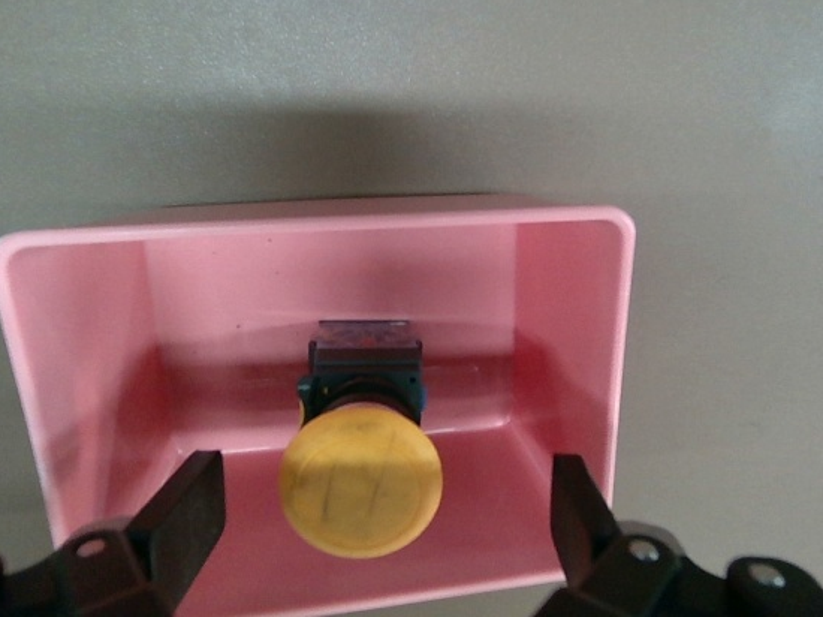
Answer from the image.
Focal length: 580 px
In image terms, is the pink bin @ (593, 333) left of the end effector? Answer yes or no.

No.

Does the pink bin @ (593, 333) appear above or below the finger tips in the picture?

Above.

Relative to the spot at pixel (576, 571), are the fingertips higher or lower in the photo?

Higher.

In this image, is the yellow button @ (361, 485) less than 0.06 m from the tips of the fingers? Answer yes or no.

Yes.

